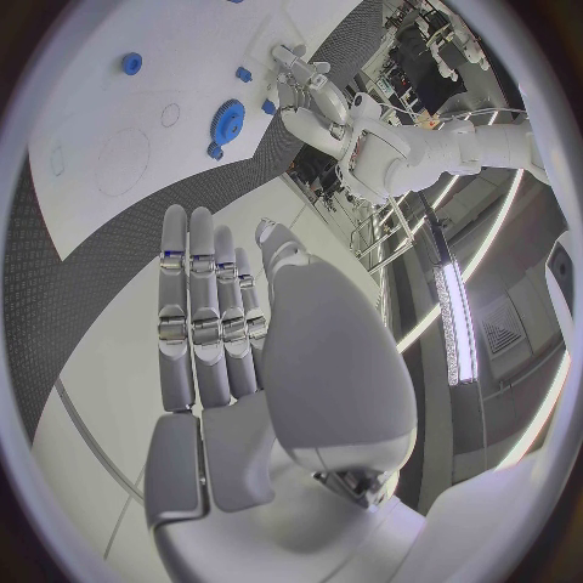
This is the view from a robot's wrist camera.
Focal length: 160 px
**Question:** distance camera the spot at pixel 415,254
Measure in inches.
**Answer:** Roughly 108.7 in.

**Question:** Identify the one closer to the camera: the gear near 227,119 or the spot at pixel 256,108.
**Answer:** The gear near 227,119.

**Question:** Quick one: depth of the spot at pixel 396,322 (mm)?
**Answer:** Roughly 2565 mm.

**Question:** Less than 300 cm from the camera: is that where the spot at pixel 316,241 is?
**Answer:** Yep.

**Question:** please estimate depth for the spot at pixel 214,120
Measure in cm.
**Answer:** Roughly 14.8 cm.

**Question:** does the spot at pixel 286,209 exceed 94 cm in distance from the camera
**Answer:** Yep.

